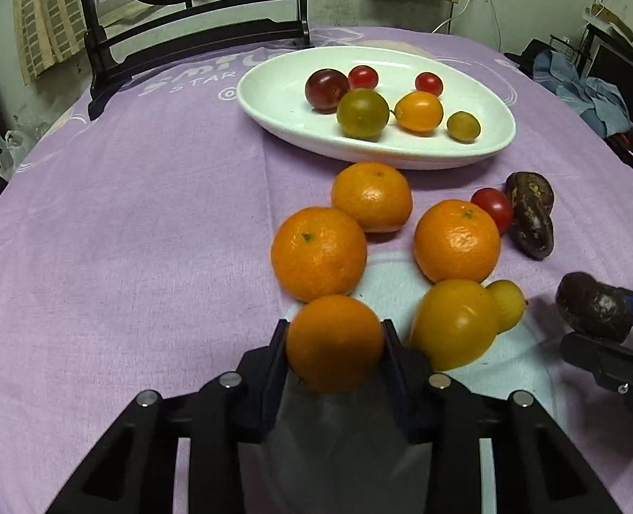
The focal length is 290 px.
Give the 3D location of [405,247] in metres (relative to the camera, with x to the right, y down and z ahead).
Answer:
(0.049, -0.005, 0.152)

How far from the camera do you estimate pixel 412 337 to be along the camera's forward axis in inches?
4.23

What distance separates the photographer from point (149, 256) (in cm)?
15.0

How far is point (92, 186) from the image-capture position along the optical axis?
0.623 feet

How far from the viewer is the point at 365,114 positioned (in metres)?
0.179

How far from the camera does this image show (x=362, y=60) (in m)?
0.287

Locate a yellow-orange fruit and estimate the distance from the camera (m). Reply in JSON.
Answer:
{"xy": [455, 323], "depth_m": 0.096}

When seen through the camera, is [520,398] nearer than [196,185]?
Yes

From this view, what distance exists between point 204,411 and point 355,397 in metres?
0.067

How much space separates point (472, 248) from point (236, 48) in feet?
1.513

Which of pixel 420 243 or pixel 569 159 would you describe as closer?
pixel 420 243

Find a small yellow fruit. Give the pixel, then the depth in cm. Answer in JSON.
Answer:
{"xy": [508, 302], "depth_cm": 11.1}

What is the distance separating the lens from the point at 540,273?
0.457ft

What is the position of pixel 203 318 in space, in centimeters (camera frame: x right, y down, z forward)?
(-5.5, 3.0, 13.0)

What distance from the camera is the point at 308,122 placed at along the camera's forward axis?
8.55 inches

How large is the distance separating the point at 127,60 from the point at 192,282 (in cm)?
44.7

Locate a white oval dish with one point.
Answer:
(283, 113)

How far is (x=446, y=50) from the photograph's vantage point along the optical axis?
14.00 inches

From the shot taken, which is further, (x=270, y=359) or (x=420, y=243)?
(x=420, y=243)

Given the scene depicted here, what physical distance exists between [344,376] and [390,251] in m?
0.078
